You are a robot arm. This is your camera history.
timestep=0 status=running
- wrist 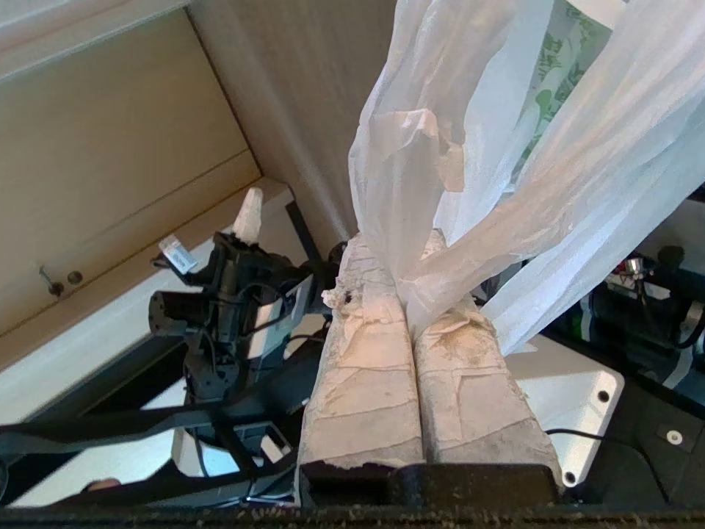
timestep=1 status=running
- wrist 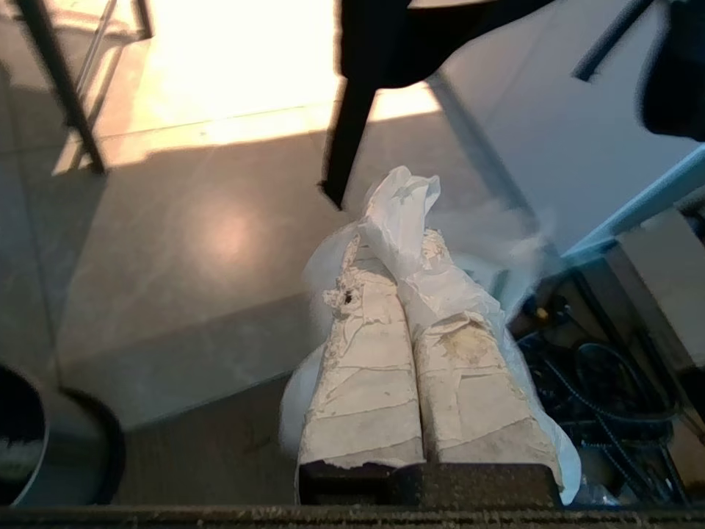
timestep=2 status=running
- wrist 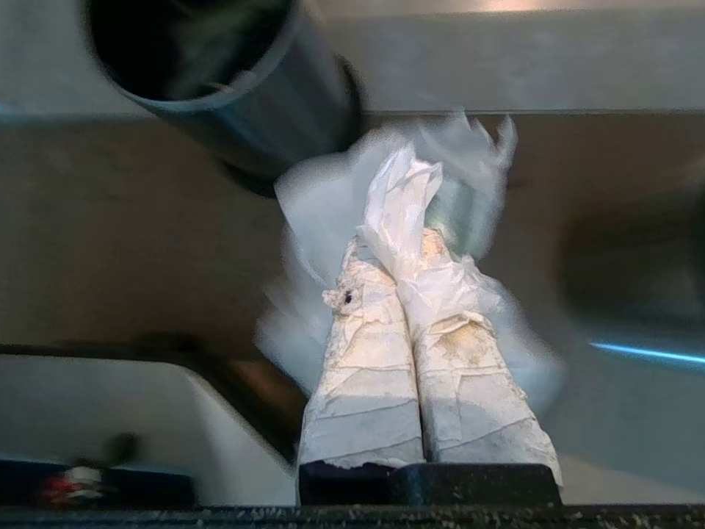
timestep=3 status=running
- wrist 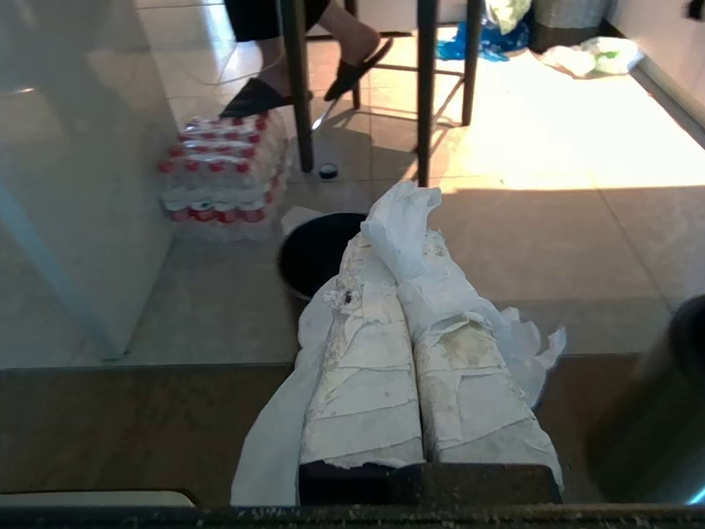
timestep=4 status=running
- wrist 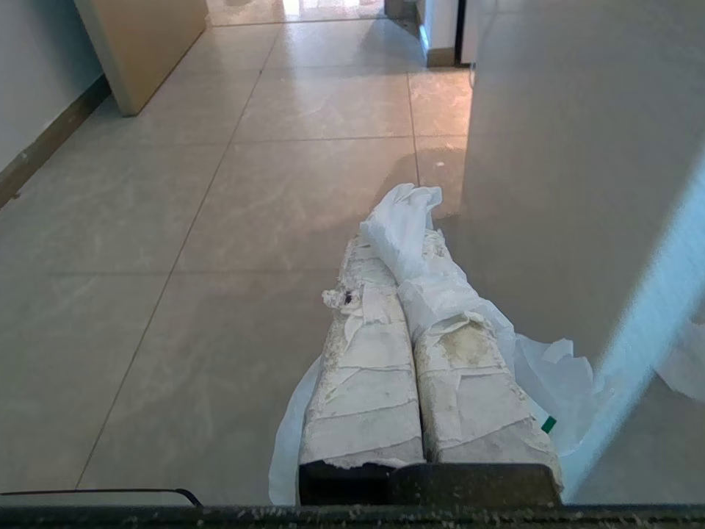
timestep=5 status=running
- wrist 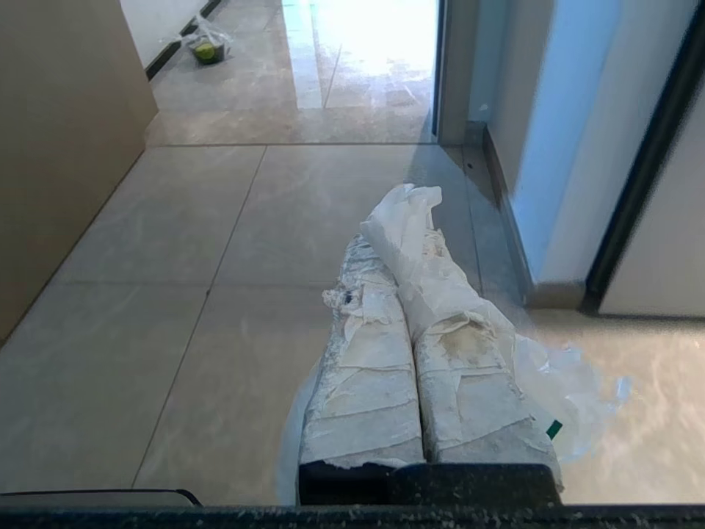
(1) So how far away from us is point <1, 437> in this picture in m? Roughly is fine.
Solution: ~0.9 meters
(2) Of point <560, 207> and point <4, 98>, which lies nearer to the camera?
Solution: point <560, 207>
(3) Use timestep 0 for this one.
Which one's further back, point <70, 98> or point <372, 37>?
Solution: point <70, 98>
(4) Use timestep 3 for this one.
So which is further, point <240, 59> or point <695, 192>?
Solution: point <240, 59>
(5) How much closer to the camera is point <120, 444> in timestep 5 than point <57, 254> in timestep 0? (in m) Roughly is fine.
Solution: 1.2 meters
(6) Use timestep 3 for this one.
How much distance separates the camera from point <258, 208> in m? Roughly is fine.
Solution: ~1.1 meters
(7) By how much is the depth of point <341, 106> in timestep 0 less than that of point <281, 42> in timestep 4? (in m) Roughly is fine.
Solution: 0.9 meters
